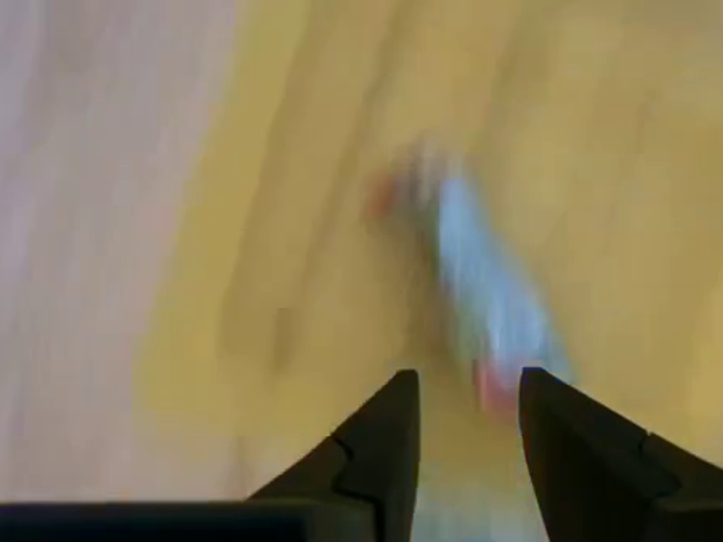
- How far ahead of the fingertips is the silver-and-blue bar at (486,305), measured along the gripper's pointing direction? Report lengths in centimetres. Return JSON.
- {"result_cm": 11.2}
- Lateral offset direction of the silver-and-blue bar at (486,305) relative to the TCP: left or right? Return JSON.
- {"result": "right"}
